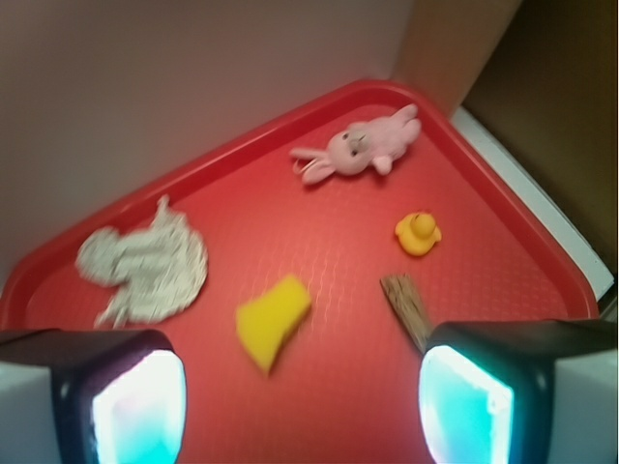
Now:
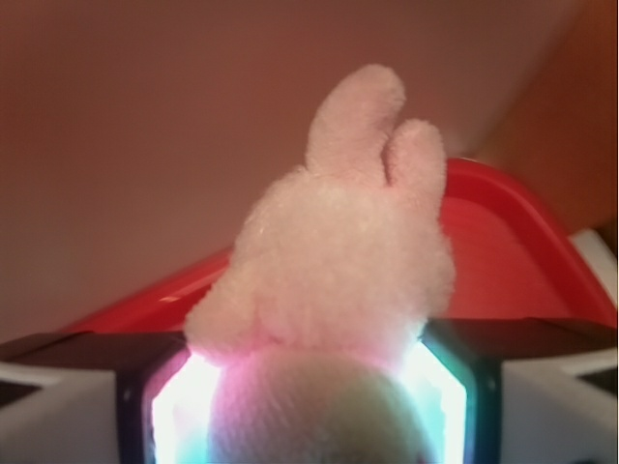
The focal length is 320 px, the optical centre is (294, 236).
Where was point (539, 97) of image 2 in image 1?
[417, 30]
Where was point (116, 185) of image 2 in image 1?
[198, 81]
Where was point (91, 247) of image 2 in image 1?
[181, 120]
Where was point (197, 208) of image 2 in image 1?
[233, 100]
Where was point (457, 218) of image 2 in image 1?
[386, 113]
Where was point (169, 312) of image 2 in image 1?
[217, 169]
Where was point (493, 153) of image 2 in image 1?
[405, 71]
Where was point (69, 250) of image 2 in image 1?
[171, 120]
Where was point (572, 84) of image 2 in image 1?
[429, 18]
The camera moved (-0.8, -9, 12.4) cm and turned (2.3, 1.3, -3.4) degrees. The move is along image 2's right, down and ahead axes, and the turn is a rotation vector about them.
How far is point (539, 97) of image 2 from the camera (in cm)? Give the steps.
Same point in image 1: (417, 30)
Lens distortion: too large to triangulate
Estimated depth ≈ 13.9 cm
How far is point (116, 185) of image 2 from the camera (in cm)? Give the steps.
Same point in image 1: (198, 81)
Lens distortion: small
Corrected for the turn = (198, 81) rotated by (-2.3, -1.3, 3.4) degrees = (201, 90)
Parallax in y = 90 - 185 = -95 px
Pixels from centre = 90 - 236 = -146 px
Depth = (focal length · move down - pixels from centre · move ahead) / parallax = (320 · (-9) - (-146) · 12.4) / (-95) = (-2880 - (-1810.4)) / (-95) = -1069.6 / (-95) = 11.3 cm
